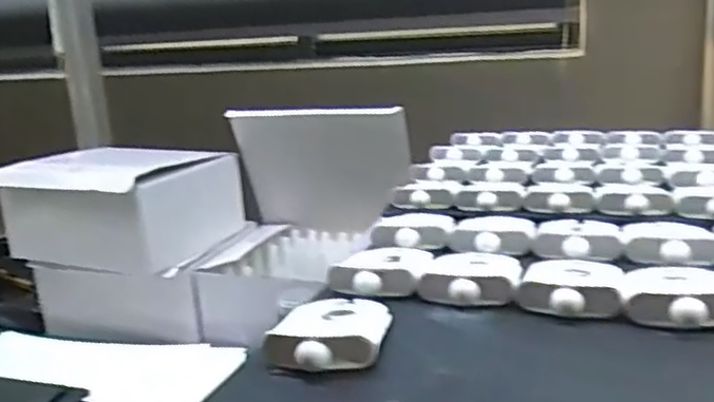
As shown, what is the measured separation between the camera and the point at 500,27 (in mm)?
1628

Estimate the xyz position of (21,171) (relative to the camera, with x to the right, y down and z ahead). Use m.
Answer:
(-0.411, -0.036, 0.880)

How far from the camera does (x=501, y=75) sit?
1.700 m

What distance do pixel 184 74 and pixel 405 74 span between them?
1.848 feet

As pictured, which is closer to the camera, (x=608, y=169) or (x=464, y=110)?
(x=608, y=169)

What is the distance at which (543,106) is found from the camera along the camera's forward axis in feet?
5.594

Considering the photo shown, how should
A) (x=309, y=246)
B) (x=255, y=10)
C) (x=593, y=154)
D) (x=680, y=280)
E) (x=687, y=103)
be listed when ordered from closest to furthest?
(x=680, y=280)
(x=593, y=154)
(x=309, y=246)
(x=255, y=10)
(x=687, y=103)

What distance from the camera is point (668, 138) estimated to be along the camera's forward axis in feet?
2.593

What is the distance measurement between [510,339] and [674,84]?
54.43 inches

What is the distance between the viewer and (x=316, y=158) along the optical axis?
39.66 inches

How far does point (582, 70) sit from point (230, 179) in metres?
1.016

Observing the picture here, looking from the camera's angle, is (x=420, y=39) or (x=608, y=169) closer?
(x=608, y=169)

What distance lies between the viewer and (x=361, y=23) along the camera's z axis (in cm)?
152.2

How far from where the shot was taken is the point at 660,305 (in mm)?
375

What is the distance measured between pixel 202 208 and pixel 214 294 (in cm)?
11.5

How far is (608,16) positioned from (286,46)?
70.7 centimetres

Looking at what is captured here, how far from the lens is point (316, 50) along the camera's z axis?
1528 millimetres

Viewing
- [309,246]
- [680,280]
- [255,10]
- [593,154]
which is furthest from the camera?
[255,10]

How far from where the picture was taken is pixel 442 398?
32.9 centimetres

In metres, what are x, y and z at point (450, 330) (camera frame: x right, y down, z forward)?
(0.051, 0.071, 0.390)

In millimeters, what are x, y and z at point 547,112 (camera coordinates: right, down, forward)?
(454, -211, 1713)

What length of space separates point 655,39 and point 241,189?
3.398 ft

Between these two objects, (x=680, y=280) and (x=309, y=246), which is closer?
(x=680, y=280)
